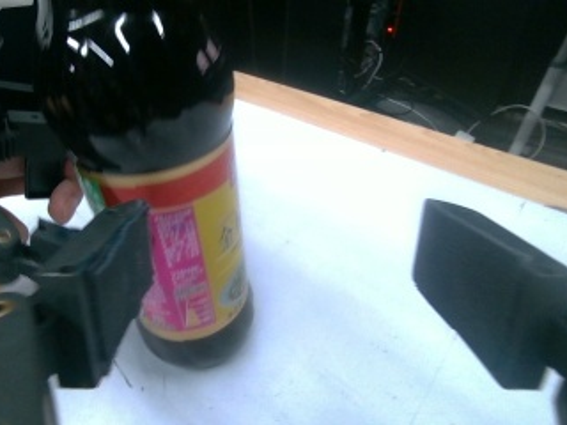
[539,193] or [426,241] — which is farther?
[539,193]

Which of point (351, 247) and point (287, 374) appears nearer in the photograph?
point (287, 374)

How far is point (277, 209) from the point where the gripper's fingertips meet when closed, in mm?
194

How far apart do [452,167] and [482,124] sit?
141.9 cm

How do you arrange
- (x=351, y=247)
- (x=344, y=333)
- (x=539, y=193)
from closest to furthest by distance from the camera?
(x=344, y=333) < (x=351, y=247) < (x=539, y=193)

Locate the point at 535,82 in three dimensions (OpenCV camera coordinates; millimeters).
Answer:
(884, -459, 1421)

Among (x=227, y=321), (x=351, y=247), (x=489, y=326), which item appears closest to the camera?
(x=489, y=326)

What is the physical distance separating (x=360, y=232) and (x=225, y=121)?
182 mm

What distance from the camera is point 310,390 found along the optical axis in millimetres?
201

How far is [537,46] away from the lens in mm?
1364

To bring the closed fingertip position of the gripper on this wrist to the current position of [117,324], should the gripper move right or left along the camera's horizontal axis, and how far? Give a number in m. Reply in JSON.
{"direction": "left", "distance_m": 0.034}

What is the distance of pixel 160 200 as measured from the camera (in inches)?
5.03

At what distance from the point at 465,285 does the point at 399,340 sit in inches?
5.92

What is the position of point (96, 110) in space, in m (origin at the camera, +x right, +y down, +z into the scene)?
(-0.054, -0.029, 0.106)

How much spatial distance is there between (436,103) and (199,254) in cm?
189.5

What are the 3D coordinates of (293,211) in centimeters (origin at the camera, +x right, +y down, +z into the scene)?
(0.7, -0.1, 30.5)

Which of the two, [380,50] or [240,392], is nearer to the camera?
[240,392]

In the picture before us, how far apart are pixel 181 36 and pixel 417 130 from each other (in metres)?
0.373

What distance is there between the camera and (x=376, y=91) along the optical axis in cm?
189.5

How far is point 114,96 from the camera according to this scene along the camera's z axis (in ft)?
0.345

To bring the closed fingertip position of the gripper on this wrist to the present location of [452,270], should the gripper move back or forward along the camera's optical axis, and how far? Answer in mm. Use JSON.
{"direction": "back", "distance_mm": 22}

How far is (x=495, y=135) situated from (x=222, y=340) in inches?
67.00

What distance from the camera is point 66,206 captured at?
0.212m

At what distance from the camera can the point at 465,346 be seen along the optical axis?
0.729ft

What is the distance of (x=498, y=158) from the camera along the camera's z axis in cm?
39.5

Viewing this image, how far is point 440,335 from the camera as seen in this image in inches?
8.92

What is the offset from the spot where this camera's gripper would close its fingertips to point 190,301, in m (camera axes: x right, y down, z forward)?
(-0.040, 0.032, 0.051)
